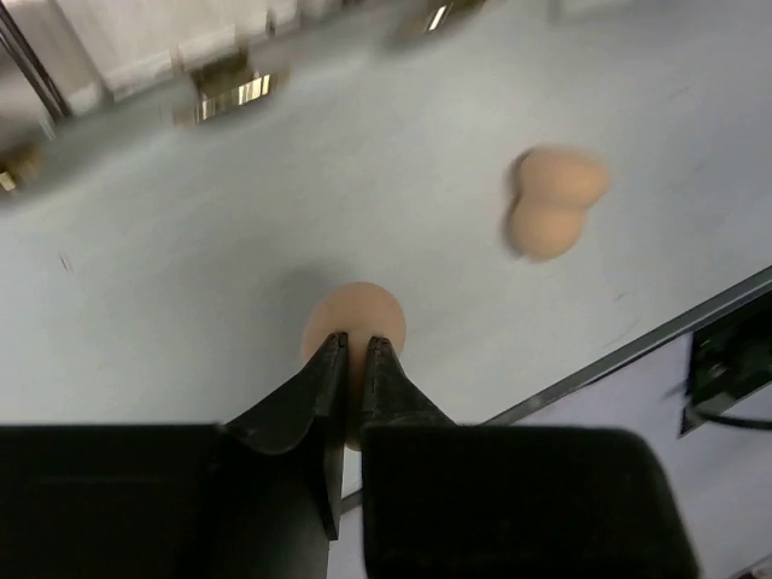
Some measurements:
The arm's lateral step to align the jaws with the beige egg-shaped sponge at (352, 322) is 0.2 centimetres left.
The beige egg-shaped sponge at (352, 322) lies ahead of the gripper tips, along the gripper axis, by 0.5 centimetres.
